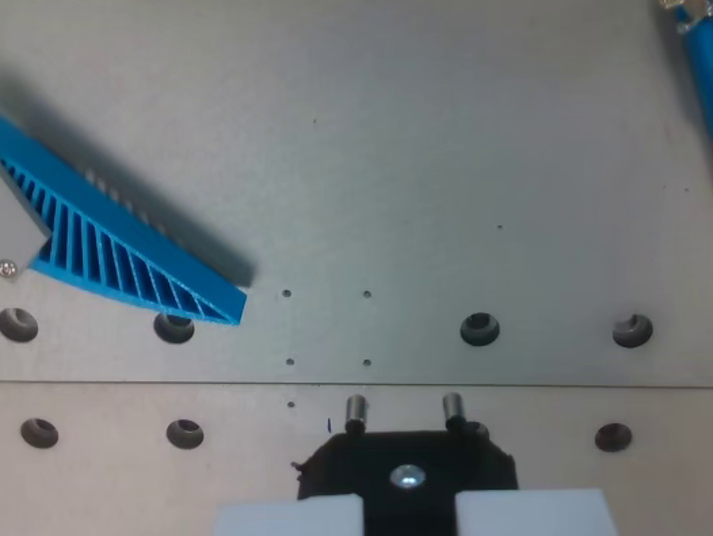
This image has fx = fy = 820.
1. The spot at pixel (614, 167) and the spot at pixel (666, 509): distance? (Unit: cm) Number only.
19.5
2. How far would I have to move to get from the spot at pixel (83, 141) to the spot at pixel (458, 122) in a straight line? (Unit: cm) Number only.
15.4
3. Which of these two is further from the camera: the spot at pixel (567, 174), the spot at pixel (666, 509)?
spot at pixel (666, 509)
4. Between the spot at pixel (99, 308) and the spot at pixel (450, 159), how far is it? (Unit: cm) Number only.
17.1
5. What is the distance between the camera and the spot at pixel (83, 141)? (Unit: cm) Number only.
34.4
6. Give the depth of the spot at pixel (450, 159) relative to the camera. (Unit: cm) Number only.
34.4
